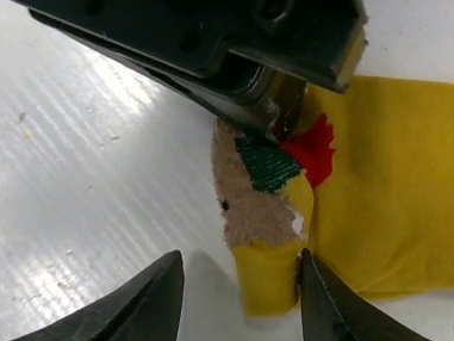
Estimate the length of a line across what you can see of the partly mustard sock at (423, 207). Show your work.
Physical span ~ 7.3 cm
Edge pixels: (418, 81), (427, 289)
Apparent span = sqrt((427 - 418)**2 + (289 - 81)**2) = 208 px
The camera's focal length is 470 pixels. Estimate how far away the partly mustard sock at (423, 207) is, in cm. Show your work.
Depth = focal length * physical span / apparent span = 470 * 7.3 / 208 = 16.5 cm
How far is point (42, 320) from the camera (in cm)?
15.8
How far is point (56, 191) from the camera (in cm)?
16.4
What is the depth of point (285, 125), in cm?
15.1
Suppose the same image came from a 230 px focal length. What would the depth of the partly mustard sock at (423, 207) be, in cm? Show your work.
Depth = focal length * physical span / apparent span = 230 * 7.3 / 208 = 8.1 cm
